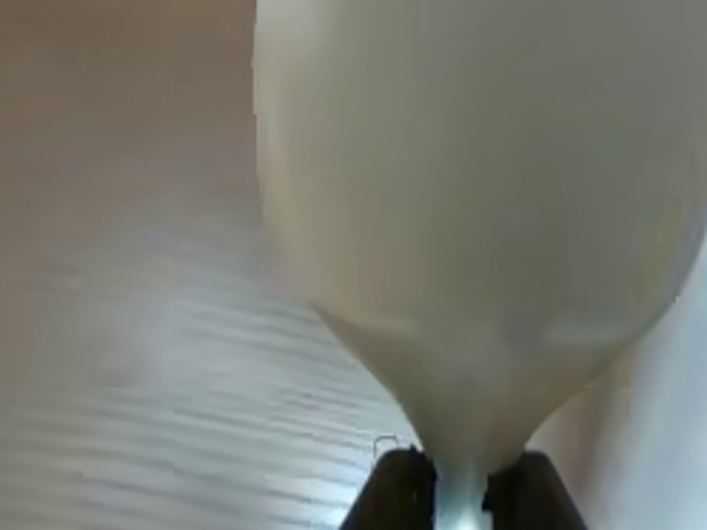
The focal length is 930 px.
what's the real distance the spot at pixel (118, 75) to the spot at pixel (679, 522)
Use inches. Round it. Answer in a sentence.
The real-world distance between the spot at pixel (118, 75) and the spot at pixel (679, 522) is approximately 8 inches.

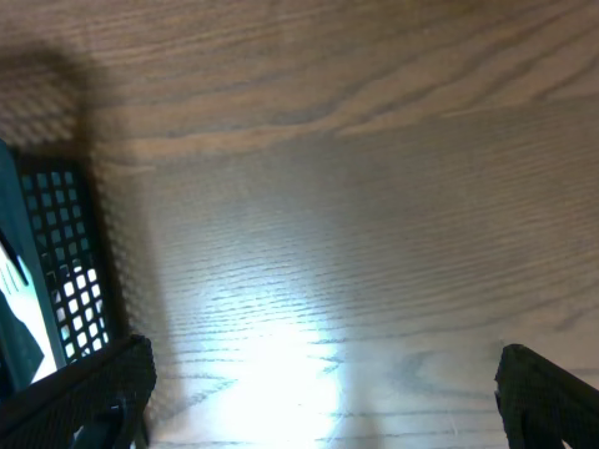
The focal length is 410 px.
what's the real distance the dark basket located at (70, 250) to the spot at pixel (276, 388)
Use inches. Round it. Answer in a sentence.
The real-world distance between the dark basket located at (70, 250) and the spot at pixel (276, 388) is approximately 8 inches.

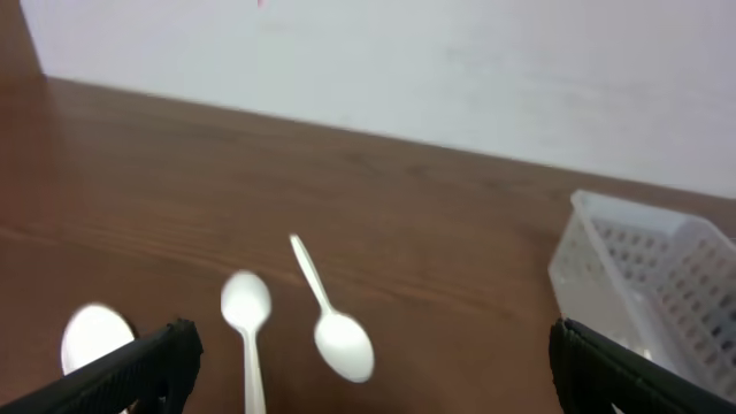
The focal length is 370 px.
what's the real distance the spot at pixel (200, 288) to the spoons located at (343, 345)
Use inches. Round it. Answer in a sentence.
The real-world distance between the spot at pixel (200, 288) and the spoons located at (343, 345) is approximately 5 inches.

